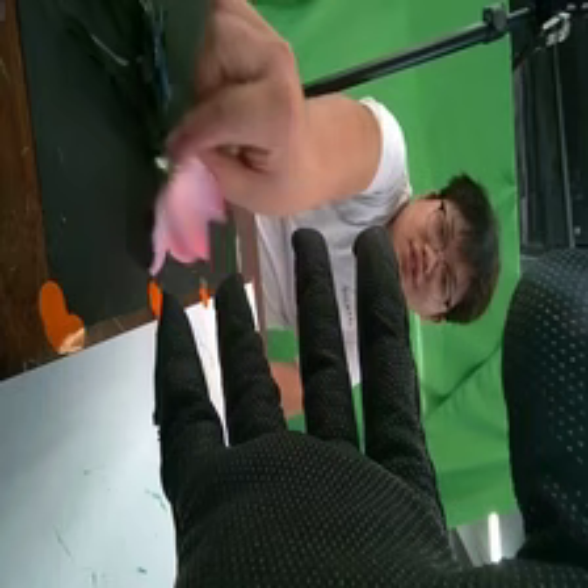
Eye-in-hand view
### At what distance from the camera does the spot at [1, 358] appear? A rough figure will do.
12cm

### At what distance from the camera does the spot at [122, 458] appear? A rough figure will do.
18cm

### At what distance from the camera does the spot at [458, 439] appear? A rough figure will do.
138cm

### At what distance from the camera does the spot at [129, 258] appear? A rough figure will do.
20cm

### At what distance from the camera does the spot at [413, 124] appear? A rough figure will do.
143cm

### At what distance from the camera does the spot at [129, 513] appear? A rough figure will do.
18cm

